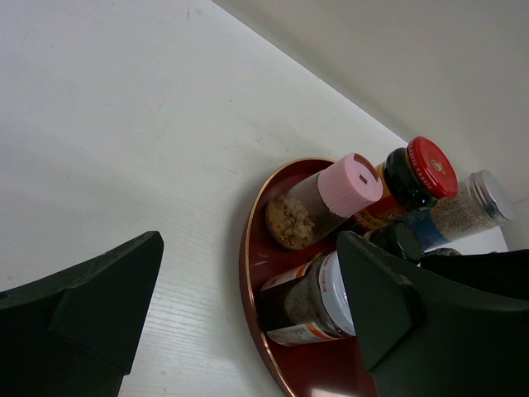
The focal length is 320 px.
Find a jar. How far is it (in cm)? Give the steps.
Location: (302, 214)
Endpoints: (271, 234), (375, 171)
Apparent size = √((375 − 271)² + (234 − 171)²) = 122 px
Real size ≈ 11.4 cm
Depth = focal length × real size / apparent size = 320 × 11.4 / 122 = 29.9 cm
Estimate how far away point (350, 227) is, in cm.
35.4
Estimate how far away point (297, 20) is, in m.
0.495
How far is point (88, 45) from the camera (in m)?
0.303
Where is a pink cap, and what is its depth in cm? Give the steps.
Location: (350, 185)
Endpoints: (335, 163), (363, 209)
Apparent size = √((363 − 335)² + (209 − 163)²) = 54 px
Real size ≈ 4.5 cm
Depth = focal length × real size / apparent size = 320 × 4.5 / 54 = 26.7 cm
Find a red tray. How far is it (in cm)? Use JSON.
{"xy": [326, 368], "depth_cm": 29.8}
